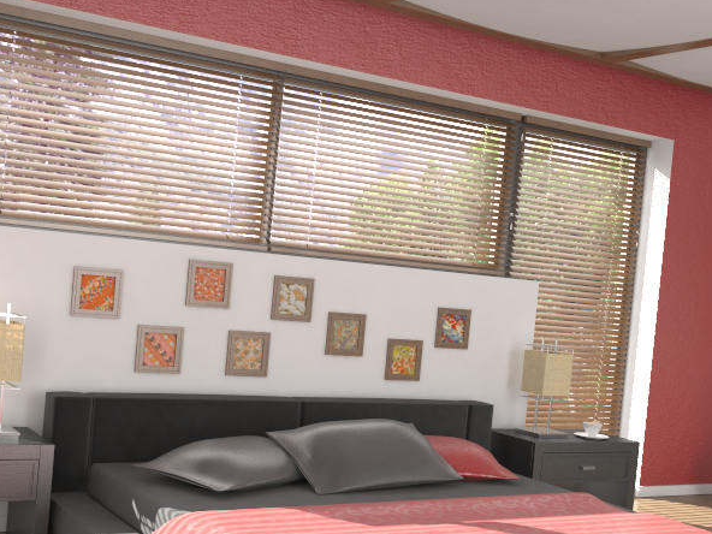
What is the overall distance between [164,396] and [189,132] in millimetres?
1227

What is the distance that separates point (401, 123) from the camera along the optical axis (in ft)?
17.9

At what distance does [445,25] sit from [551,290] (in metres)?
1.62

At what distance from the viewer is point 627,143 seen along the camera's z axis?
6.29 m

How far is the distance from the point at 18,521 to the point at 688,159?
13.9 feet

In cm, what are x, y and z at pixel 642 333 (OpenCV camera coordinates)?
(170, 40, 626)

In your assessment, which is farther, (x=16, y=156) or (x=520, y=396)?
(x=520, y=396)

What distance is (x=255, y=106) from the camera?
510 centimetres

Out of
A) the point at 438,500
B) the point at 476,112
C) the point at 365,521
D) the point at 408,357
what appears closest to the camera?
the point at 365,521

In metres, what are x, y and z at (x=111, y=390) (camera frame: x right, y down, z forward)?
(-1.01, 0.51, 4.44)

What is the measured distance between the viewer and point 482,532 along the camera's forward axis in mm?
3327

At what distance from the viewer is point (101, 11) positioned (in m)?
4.48

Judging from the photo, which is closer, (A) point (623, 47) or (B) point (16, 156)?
(B) point (16, 156)

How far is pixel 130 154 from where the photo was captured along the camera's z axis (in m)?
4.74

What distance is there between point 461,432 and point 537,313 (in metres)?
1.12

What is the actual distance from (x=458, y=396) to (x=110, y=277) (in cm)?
189

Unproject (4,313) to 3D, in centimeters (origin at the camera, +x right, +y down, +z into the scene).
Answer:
(-133, 18, 409)

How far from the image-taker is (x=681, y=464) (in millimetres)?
6343

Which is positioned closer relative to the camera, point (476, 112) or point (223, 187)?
point (223, 187)

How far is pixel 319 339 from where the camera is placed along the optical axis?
4931 millimetres

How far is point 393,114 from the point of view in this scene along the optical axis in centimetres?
543

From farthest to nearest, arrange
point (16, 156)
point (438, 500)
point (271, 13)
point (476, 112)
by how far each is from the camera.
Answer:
1. point (476, 112)
2. point (271, 13)
3. point (16, 156)
4. point (438, 500)

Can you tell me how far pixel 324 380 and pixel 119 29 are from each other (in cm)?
179
